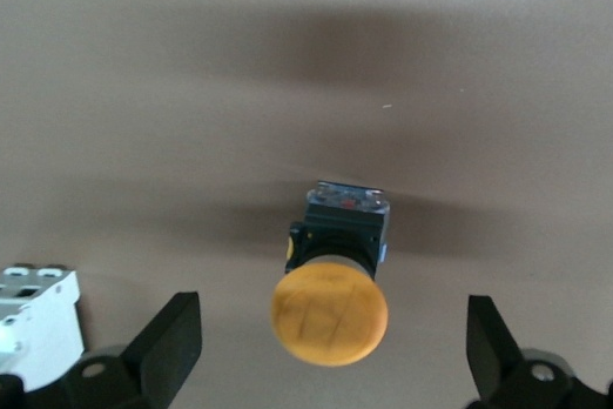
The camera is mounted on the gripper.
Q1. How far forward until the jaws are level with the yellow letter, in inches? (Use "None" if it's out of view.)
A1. None

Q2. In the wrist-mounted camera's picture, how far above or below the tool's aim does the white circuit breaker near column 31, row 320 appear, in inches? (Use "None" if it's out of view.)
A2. down by 1.0 inches

